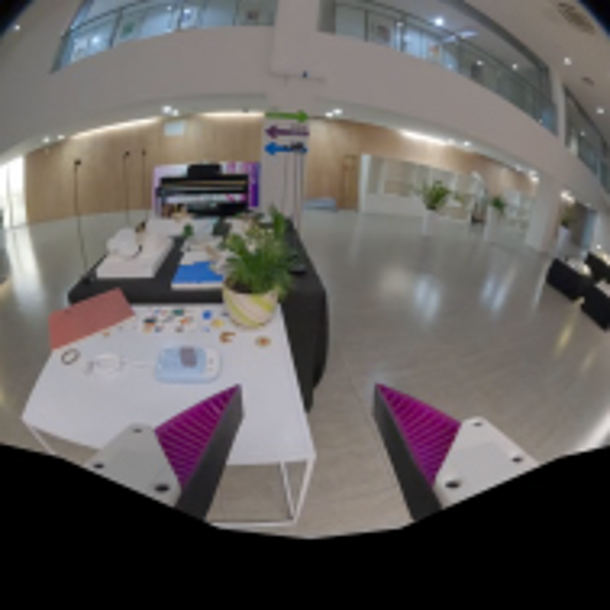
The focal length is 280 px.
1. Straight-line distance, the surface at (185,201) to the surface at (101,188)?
Approximately 3.08 meters.
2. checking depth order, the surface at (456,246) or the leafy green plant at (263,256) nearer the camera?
The leafy green plant at (263,256) is the nearer one.
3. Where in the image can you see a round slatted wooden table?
I don't see a round slatted wooden table.
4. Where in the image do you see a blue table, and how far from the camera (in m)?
No blue table in view, so I can't say.
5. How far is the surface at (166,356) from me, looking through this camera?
Maybe 0.70 meters.
